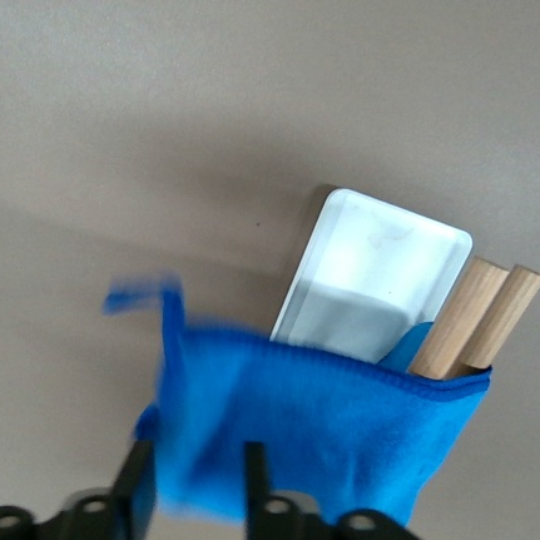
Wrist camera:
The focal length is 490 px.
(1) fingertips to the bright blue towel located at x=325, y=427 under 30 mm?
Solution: nope
